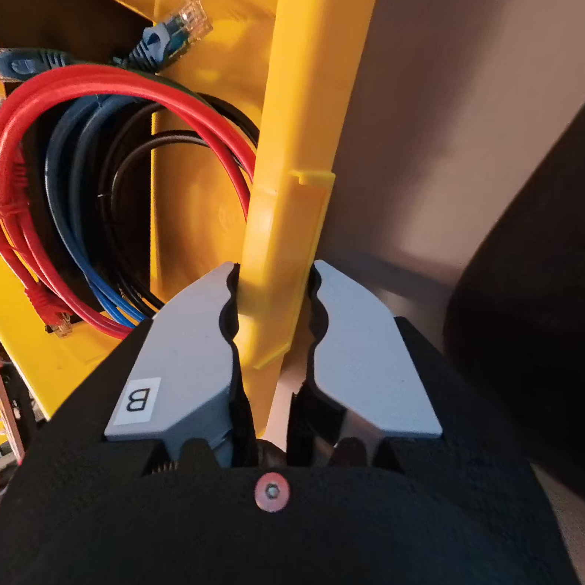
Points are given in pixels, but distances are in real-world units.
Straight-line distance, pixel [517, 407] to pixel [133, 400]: 11.4 cm.
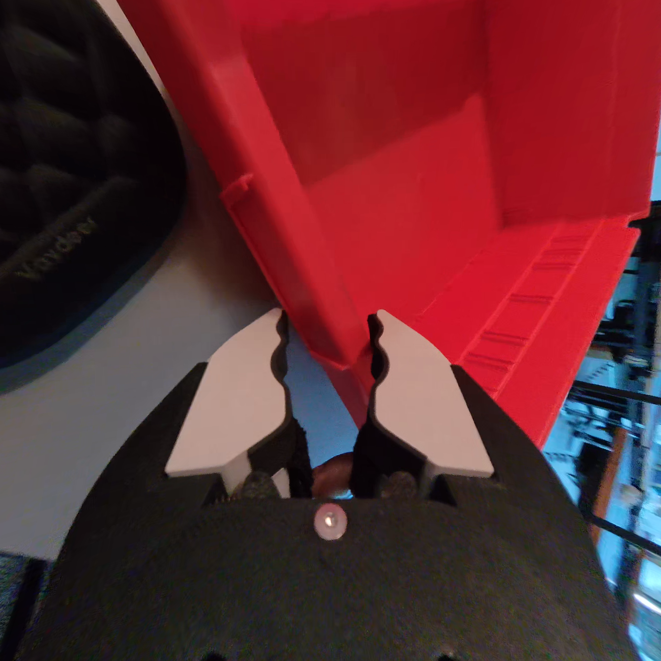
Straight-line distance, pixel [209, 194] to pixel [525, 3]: 27.5 cm.
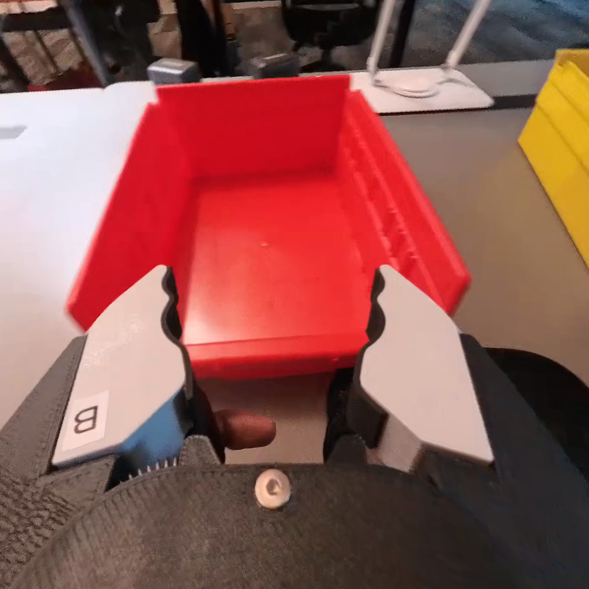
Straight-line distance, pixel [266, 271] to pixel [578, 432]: 25.1 cm.
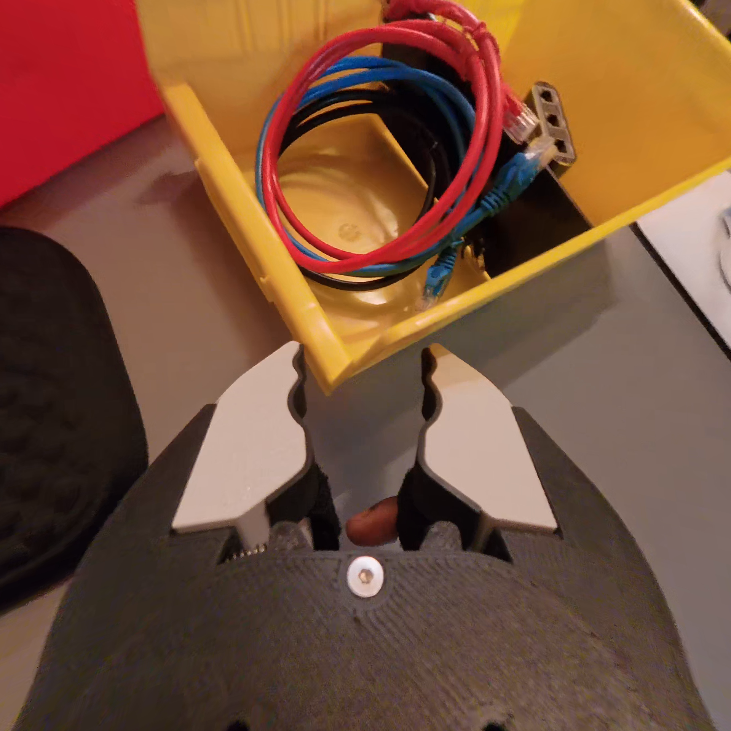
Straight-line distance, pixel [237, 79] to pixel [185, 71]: 2.9 cm.
